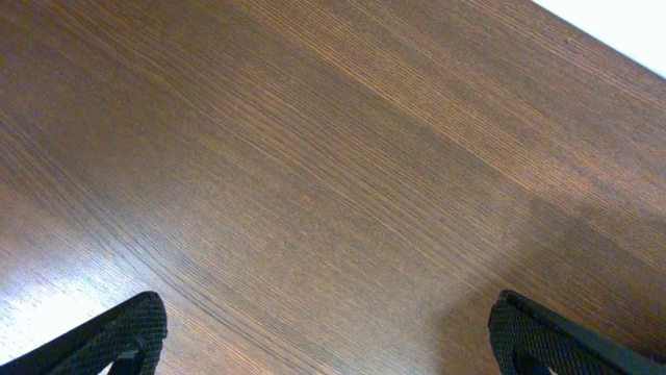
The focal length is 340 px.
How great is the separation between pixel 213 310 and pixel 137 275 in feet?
0.275

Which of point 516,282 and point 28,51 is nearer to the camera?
point 516,282

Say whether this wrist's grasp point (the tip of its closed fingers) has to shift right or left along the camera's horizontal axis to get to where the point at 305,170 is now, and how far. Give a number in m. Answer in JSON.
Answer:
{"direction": "left", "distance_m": 0.026}

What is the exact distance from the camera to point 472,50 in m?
0.313

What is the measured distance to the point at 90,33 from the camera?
1.093ft

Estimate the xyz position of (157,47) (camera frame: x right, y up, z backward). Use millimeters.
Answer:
(-173, 139, -329)

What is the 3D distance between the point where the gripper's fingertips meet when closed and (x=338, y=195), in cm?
22.7

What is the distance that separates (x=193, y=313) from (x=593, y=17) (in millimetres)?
464

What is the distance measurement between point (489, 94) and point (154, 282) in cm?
36.9

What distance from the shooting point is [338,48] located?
0.320 meters

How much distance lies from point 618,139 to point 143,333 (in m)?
0.389

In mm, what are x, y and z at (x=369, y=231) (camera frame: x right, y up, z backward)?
(34, -40, -319)

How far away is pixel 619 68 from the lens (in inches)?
12.04

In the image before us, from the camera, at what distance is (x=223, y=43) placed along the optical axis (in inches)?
12.83

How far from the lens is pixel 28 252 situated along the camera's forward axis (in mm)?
337

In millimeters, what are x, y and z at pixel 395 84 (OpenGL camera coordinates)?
(58, 98, -317)

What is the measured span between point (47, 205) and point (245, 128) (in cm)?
21.6

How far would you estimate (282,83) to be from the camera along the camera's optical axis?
12.71 inches

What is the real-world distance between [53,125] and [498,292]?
464mm

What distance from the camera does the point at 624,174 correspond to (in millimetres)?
306

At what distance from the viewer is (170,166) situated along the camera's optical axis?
1.079 ft

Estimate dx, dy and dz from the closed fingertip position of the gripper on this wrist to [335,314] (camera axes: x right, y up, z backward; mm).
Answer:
(3, -85, -225)

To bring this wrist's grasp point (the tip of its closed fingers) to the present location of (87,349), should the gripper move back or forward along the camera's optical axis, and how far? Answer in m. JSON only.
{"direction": "back", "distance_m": 0.030}
